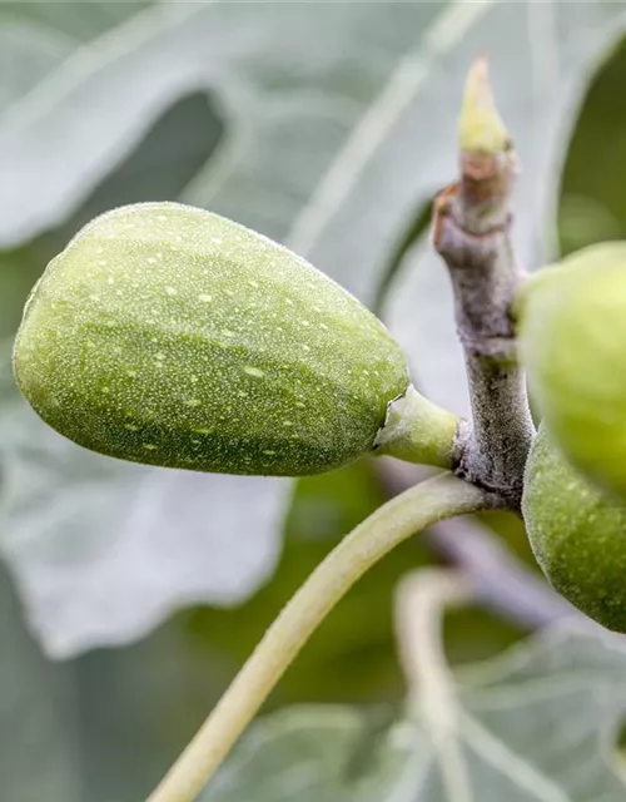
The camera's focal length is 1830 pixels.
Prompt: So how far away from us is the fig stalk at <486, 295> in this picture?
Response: 18.8 cm

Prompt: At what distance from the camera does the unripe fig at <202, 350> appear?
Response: 20.6 cm

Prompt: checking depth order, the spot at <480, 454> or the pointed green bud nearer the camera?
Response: The pointed green bud

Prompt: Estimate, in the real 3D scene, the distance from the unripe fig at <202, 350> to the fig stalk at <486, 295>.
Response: 3.6 cm

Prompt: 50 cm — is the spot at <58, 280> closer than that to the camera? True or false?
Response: True

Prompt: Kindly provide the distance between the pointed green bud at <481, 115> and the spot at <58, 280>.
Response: 5.9 cm

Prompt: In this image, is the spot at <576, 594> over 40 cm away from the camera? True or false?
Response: False

